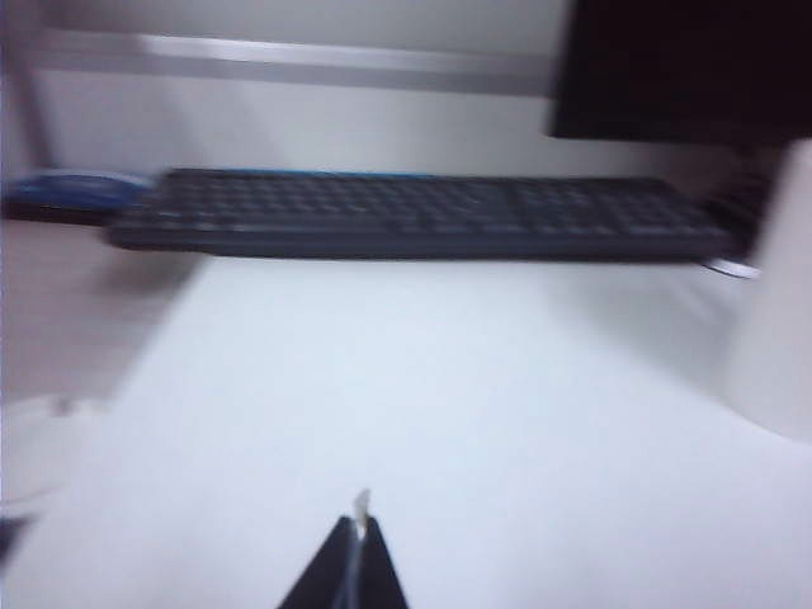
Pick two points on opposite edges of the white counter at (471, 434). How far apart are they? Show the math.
Physical size ~ 31.3 cm
Opposite edges: (90, 434), (773, 434)
Size in the image = 773 - 90 = 683 px
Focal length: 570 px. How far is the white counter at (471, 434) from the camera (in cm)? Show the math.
Distance = focal length * physical size / size in the image = 570 * 31.3 / 683 = 26.1 cm
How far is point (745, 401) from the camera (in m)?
0.283
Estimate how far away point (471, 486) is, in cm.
23.9
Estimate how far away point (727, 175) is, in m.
0.586
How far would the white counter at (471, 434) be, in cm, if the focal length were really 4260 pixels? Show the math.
Distance = focal length * physical size / size in the image = 4260 * 31.3 / 683 = 195.2 cm
